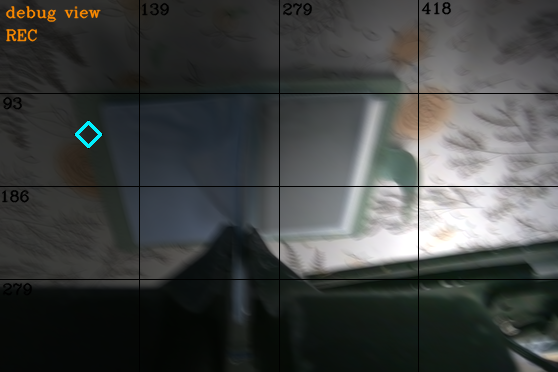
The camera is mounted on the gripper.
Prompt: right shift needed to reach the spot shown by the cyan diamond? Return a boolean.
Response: False

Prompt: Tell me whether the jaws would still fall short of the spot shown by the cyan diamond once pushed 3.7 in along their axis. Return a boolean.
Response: False

